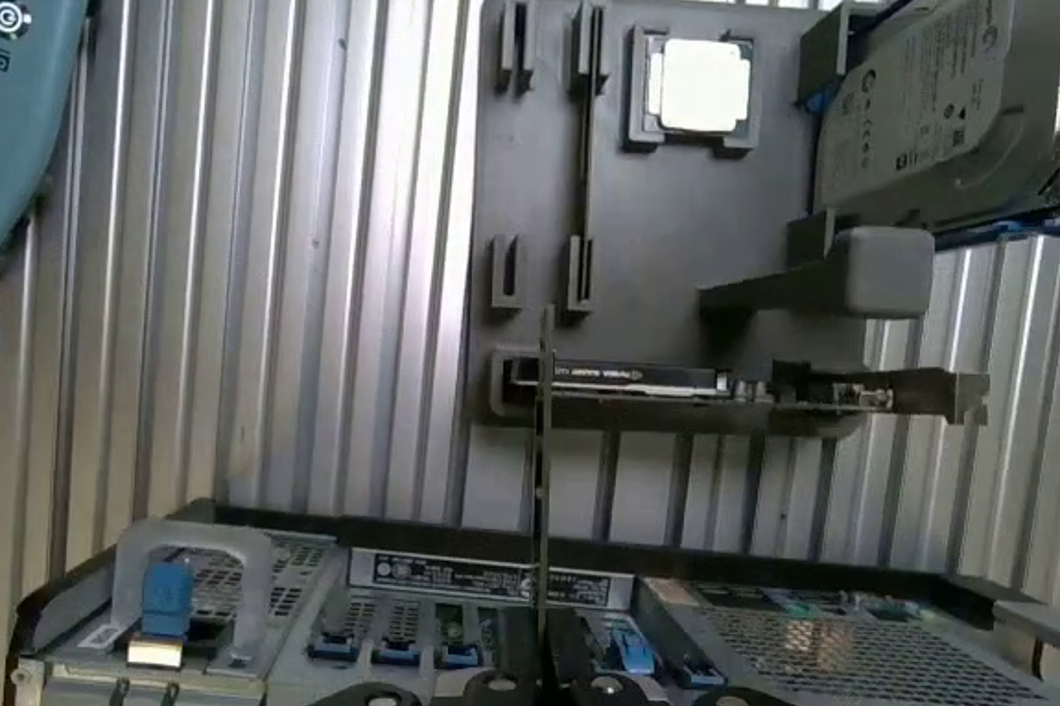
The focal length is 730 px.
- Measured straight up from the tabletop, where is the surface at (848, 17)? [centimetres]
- Its height is 4.8 cm.
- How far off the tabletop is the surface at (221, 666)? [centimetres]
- It's 15.9 cm up.
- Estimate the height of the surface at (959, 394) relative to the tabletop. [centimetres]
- Its height is 12.9 cm.
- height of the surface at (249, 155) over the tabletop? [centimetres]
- It's 0.0 cm up.
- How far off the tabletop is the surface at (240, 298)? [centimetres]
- Its height is 0.0 cm.
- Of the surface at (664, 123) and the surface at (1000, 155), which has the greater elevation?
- It's the surface at (1000, 155).
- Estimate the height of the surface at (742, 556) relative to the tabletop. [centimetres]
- It's 1.7 cm up.
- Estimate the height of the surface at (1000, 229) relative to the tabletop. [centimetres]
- It's 13.4 cm up.
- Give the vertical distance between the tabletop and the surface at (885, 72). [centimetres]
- Its height is 6.8 cm.
